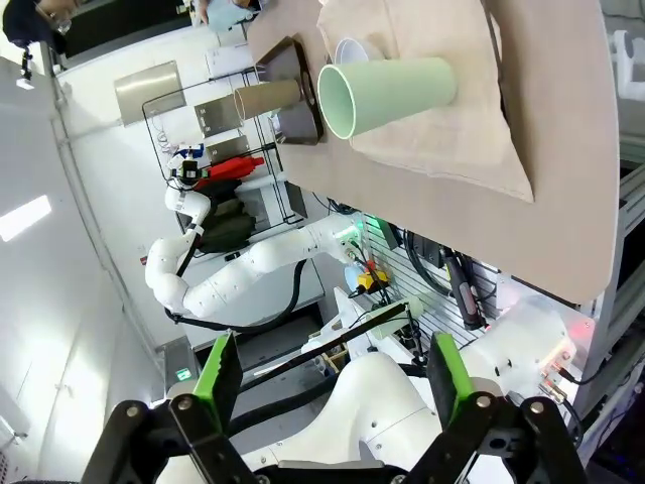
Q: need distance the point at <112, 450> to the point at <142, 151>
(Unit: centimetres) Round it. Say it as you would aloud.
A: Four hundred fifty-eight centimetres
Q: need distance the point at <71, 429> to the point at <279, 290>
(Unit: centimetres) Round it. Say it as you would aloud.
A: Three hundred thirty-nine centimetres
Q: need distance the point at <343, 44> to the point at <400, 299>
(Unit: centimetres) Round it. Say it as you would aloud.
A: Seventy-four centimetres
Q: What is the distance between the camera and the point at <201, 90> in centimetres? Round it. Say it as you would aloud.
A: Three hundred ninety-six centimetres
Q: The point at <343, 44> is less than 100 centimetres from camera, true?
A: Yes
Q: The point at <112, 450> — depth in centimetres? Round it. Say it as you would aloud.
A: Seven centimetres
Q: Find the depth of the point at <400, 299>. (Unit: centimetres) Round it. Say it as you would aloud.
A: One hundred six centimetres
